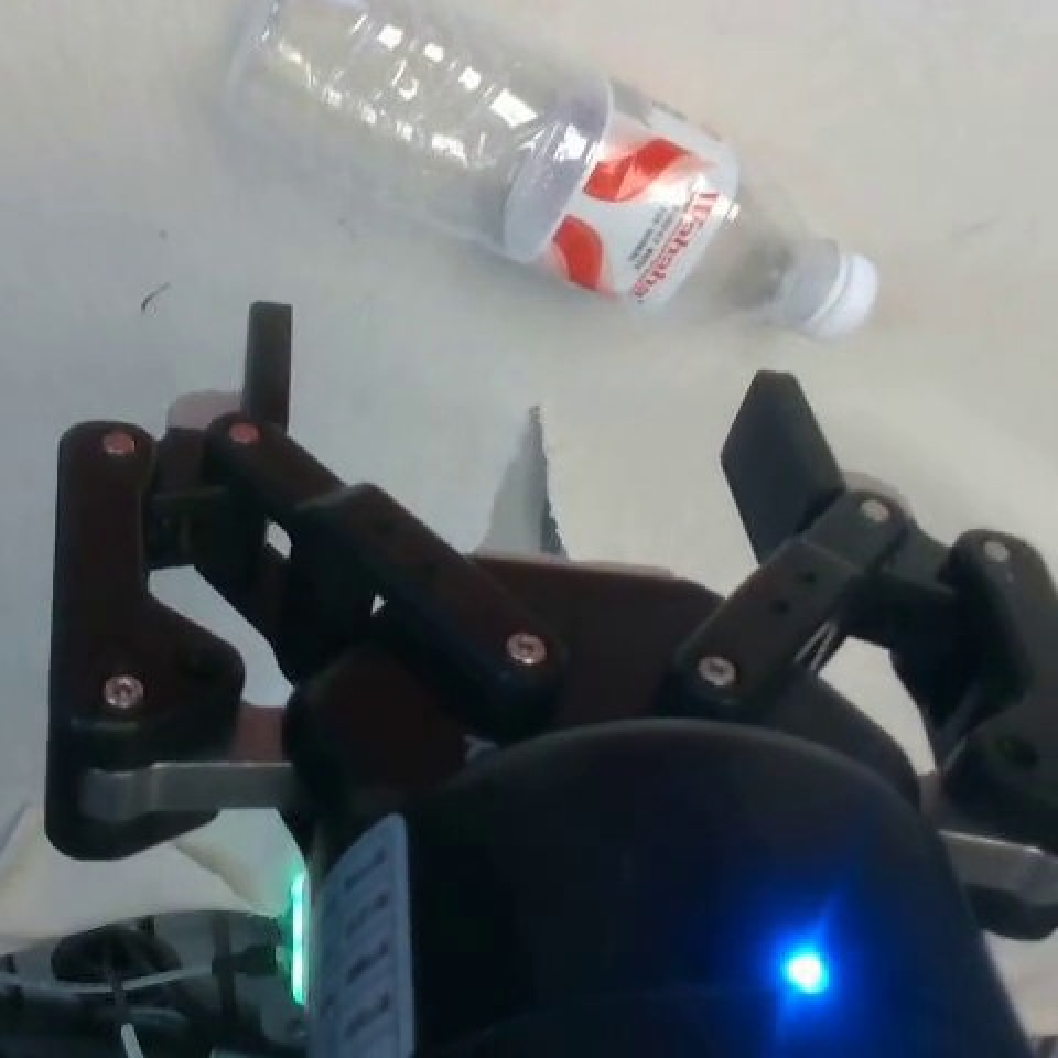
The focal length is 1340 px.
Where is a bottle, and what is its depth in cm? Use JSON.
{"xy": [532, 142], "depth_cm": 41.6}
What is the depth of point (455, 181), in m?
0.471
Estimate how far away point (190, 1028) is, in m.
0.750
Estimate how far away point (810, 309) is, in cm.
46.4
